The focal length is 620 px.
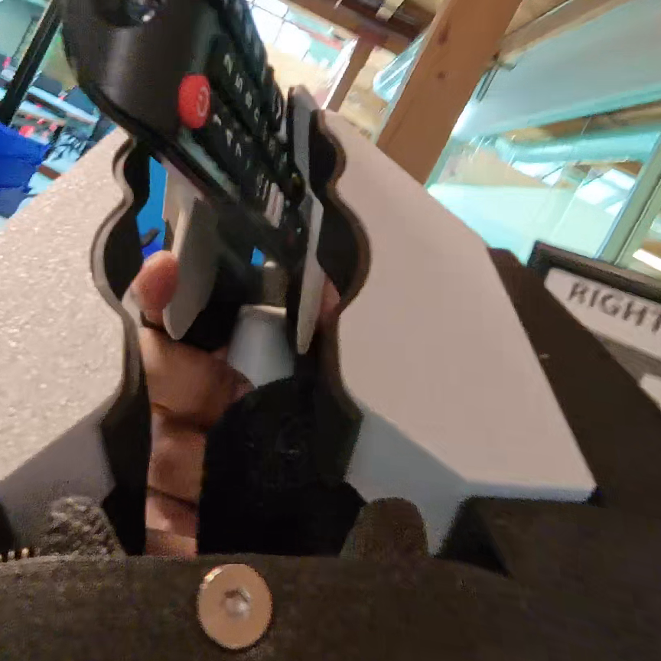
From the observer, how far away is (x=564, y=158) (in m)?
4.450

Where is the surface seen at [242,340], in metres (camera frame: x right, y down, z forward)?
(-0.034, 0.001, 0.229)

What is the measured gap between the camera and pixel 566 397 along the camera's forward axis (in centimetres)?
7.9

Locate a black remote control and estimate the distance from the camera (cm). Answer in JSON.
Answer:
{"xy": [150, 27], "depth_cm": 8.4}

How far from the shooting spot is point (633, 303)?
660 millimetres

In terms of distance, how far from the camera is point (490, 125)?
4.930 meters

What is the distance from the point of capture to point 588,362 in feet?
0.275

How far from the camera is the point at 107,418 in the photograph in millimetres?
70

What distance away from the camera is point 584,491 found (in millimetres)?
72

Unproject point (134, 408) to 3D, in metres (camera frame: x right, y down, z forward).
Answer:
(-0.023, 0.009, 0.073)

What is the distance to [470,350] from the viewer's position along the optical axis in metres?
0.083
